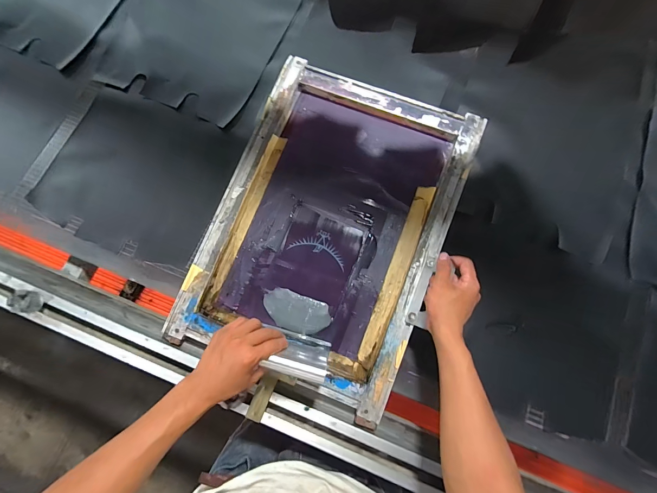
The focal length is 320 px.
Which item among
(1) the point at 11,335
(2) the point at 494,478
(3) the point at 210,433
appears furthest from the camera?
(1) the point at 11,335

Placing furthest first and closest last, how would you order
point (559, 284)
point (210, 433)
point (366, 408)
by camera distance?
1. point (210, 433)
2. point (559, 284)
3. point (366, 408)

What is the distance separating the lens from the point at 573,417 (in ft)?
1.75

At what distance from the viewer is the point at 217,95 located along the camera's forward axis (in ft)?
2.28

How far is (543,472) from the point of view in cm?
73.3

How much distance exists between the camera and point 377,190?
1.966 feet

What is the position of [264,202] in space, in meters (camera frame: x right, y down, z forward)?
(-0.121, -0.084, 0.604)

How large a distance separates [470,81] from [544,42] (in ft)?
1.11

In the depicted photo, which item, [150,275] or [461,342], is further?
[150,275]

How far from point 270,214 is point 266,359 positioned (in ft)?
0.89

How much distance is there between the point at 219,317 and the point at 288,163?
0.31 metres

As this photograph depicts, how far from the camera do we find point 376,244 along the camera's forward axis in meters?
0.58

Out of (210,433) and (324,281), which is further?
(210,433)

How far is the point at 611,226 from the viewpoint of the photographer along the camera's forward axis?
0.58 metres

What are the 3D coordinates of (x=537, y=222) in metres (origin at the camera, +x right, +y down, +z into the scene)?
(0.398, -0.045, 0.603)

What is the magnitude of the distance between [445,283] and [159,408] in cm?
41.6

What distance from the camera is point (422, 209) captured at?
585mm

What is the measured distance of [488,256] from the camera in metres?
0.60

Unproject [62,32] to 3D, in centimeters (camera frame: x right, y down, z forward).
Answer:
(-62.6, -50.3, 74.6)

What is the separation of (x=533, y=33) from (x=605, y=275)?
44.9 cm

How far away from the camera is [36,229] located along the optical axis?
2.020ft

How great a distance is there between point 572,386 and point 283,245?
558mm

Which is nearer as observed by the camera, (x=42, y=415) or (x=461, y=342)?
(x=461, y=342)
